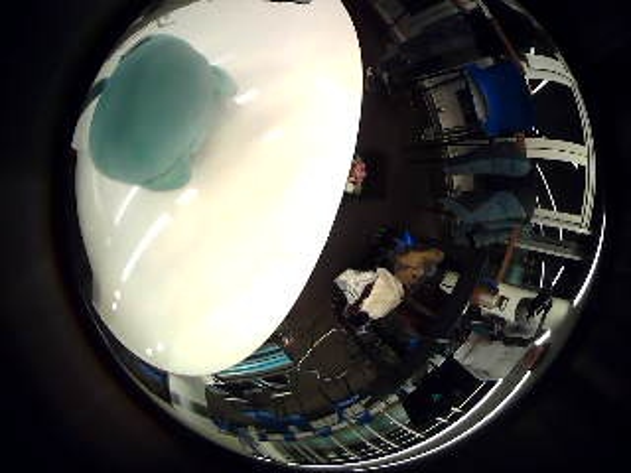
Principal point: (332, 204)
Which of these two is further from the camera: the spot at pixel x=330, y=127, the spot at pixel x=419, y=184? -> spot at pixel x=419, y=184
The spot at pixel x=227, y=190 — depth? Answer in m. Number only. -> 0.111
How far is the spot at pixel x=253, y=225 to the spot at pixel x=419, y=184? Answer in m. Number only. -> 1.644
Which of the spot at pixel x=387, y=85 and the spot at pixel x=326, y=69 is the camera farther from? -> spot at pixel x=387, y=85
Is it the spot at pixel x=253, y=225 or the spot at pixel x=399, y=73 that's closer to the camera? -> spot at pixel x=253, y=225
